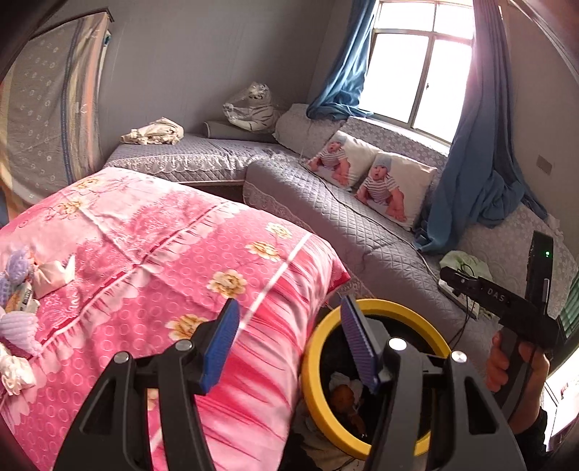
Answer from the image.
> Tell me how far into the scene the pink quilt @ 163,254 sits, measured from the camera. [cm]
About 29.1 centimeters
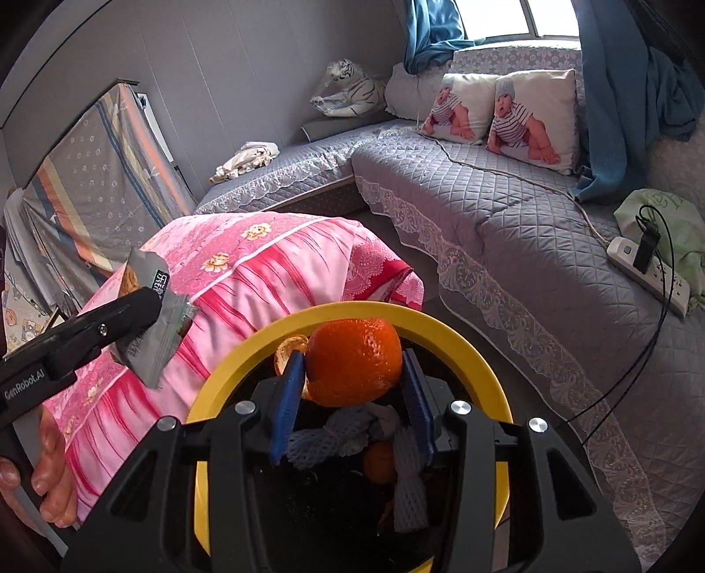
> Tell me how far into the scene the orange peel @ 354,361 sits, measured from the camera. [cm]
About 10.5 centimeters
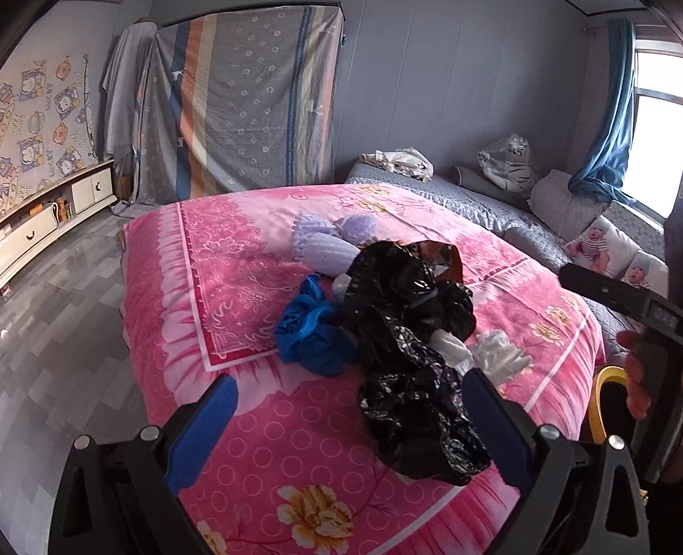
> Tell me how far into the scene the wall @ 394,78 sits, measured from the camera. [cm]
About 183.6 centimeters
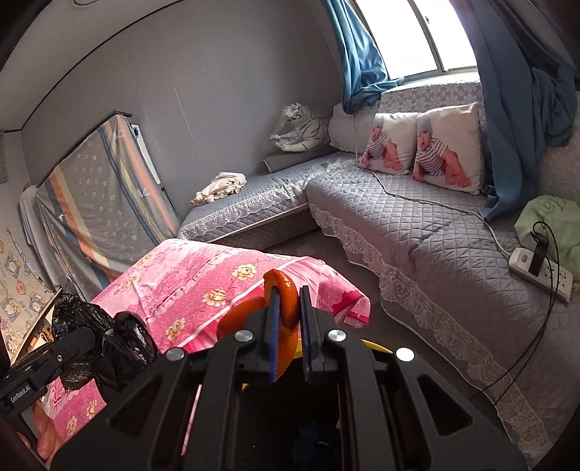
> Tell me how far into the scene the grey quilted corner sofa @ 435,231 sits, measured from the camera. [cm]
About 54.1 centimeters
